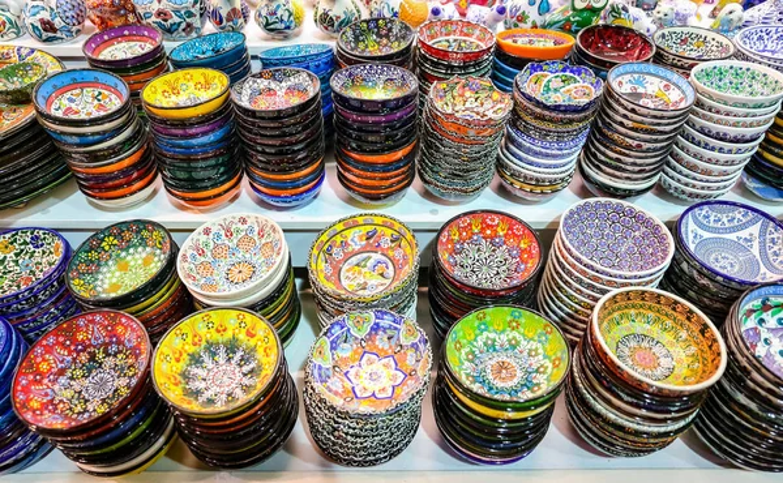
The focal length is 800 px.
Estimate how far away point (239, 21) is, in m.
1.27
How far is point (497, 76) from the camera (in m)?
1.16
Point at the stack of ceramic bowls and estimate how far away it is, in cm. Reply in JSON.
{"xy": [642, 371], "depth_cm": 99.4}
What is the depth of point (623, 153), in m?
1.06
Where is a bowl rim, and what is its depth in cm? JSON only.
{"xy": [644, 377], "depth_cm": 87.9}
